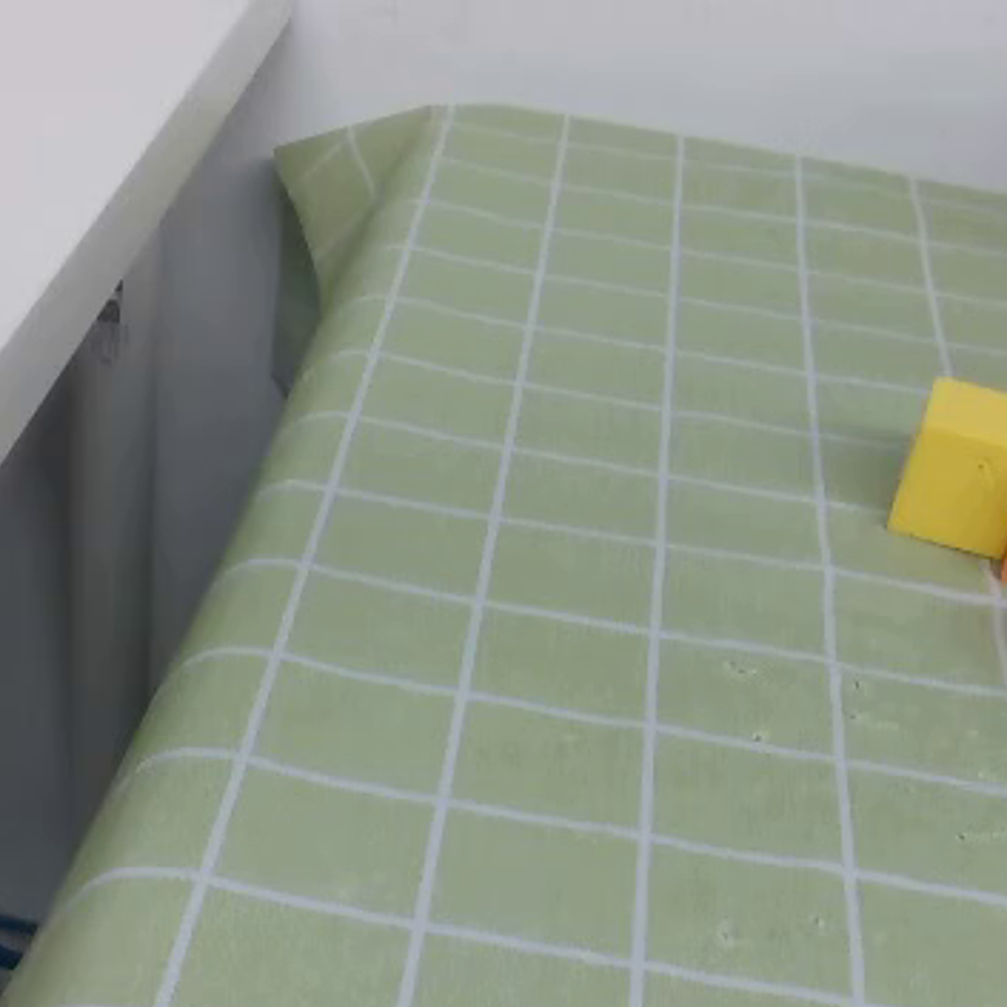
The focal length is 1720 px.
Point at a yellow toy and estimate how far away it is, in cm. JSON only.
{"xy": [979, 449], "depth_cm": 49.1}
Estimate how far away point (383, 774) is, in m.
0.41
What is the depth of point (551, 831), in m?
0.40
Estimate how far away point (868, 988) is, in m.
0.37
